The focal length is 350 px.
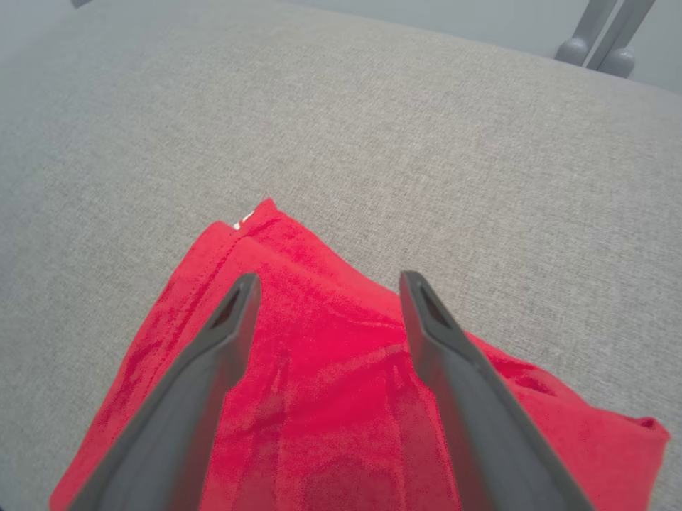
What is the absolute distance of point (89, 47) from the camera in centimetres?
34.4

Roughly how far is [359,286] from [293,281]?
3.4cm

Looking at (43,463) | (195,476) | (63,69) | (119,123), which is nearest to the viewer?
(195,476)

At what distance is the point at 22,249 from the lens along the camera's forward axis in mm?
226

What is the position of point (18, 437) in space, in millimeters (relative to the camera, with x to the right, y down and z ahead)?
(-186, 106, 182)

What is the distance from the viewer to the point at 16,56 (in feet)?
1.16

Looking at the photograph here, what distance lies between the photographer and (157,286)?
206mm

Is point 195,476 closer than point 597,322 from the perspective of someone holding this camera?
Yes

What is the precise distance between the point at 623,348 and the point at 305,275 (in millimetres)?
164

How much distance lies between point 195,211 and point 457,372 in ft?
0.67

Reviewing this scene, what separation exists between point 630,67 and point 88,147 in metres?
0.71

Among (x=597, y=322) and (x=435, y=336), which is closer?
(x=435, y=336)

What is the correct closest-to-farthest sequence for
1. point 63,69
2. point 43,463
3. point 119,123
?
point 43,463
point 119,123
point 63,69

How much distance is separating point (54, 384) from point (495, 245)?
10.64 inches

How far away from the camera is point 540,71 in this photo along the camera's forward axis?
0.992ft

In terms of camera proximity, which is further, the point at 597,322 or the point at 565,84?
the point at 565,84

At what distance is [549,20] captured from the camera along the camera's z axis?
0.53m

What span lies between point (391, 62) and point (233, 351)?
0.30 metres

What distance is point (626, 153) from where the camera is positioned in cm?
24.5

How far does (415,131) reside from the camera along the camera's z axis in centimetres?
25.5

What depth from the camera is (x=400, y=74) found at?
29.3 centimetres

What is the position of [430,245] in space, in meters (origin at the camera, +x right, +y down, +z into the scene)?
(0.052, -0.006, 0.209)

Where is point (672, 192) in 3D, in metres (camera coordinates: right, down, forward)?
(0.209, -0.040, 0.227)
